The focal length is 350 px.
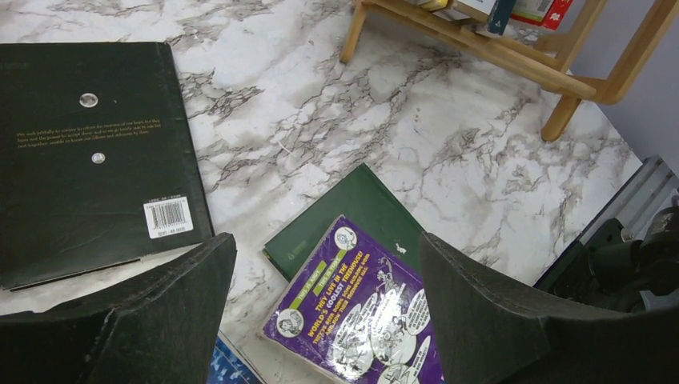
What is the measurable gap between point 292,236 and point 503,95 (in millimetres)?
415

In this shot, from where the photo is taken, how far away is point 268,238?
345 millimetres

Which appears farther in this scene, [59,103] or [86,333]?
[59,103]

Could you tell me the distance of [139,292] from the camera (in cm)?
8.3

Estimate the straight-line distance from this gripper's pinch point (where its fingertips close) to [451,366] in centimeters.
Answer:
6.8

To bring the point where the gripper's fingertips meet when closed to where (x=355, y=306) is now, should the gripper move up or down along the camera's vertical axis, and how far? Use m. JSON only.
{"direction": "down", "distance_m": 0.081}

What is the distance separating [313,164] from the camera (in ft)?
1.28

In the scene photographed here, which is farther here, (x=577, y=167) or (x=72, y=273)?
(x=577, y=167)

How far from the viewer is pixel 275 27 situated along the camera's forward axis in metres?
0.43

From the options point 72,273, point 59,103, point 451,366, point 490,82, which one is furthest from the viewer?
point 490,82

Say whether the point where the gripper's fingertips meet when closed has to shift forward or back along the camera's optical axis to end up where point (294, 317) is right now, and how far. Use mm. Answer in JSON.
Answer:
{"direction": "forward", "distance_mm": 142}

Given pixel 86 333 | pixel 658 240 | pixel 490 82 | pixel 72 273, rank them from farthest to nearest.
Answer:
pixel 490 82 → pixel 658 240 → pixel 72 273 → pixel 86 333

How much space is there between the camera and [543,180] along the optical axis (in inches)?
20.08

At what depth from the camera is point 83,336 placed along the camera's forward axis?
2.38 inches

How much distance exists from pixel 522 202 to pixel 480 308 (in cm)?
45.2

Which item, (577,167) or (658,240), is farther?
(577,167)

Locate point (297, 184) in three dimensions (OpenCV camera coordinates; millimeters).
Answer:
(-49, -13, 374)

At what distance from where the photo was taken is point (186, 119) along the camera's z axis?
0.34m

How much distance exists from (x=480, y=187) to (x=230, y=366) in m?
0.36

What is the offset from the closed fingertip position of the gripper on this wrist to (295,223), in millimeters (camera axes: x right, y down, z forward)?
(-39, 8, 195)

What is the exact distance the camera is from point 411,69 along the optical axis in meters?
0.49

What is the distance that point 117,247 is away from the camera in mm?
282

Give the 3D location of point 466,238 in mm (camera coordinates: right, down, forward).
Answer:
(153, 53, 427)

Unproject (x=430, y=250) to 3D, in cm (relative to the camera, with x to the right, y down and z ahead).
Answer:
(3.3, 2.0, 12.9)

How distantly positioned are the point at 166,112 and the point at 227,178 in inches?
3.36

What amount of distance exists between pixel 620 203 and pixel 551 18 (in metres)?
0.35

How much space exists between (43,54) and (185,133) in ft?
0.46
